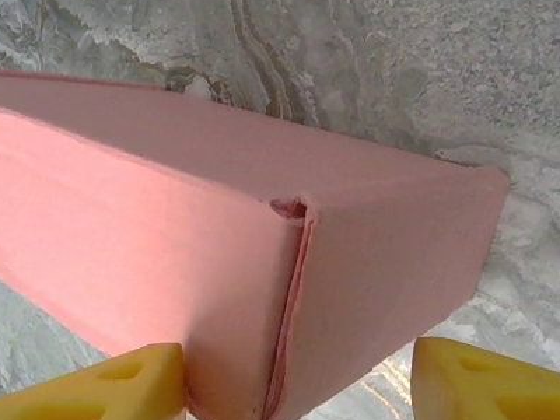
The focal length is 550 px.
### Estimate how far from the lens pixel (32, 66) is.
12.3in

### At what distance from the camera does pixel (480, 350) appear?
3.4in

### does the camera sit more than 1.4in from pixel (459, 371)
yes

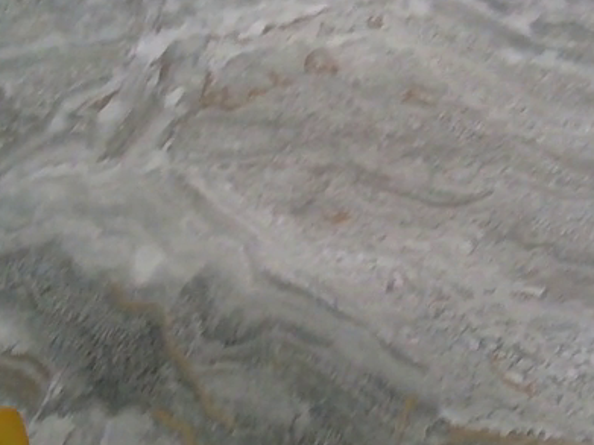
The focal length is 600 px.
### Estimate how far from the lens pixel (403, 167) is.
8.5in

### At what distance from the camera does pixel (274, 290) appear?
7.6in

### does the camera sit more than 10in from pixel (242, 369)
no

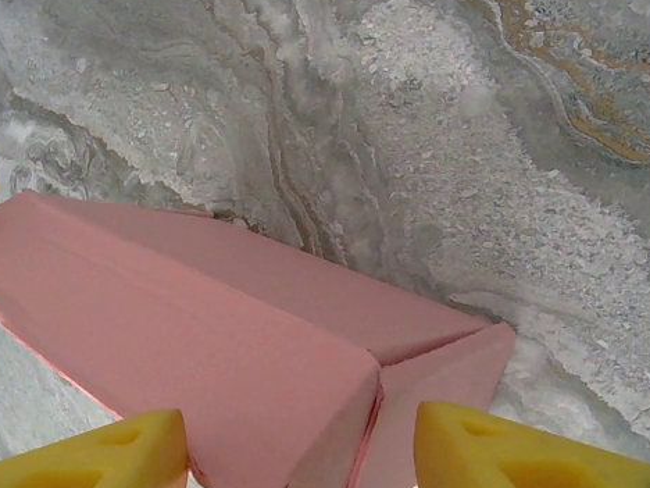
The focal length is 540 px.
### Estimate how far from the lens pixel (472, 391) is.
6.7in

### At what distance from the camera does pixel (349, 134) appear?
9.2in

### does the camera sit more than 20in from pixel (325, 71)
no

